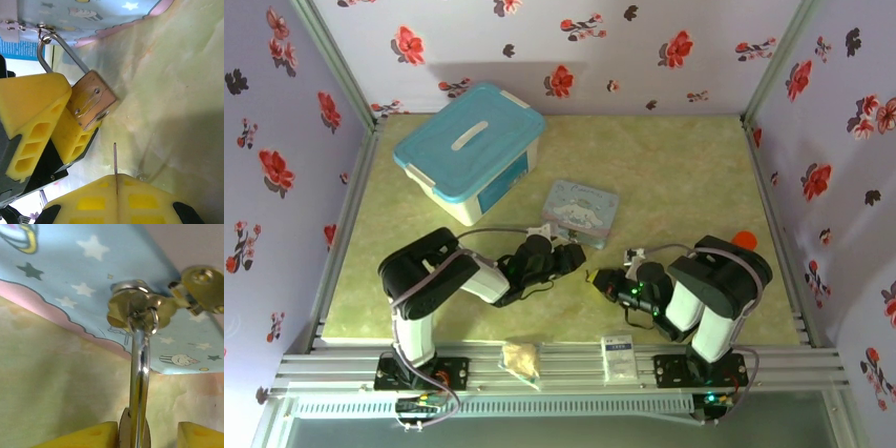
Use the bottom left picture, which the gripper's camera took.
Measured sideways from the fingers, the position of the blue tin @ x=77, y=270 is 0.018 metres to the left.
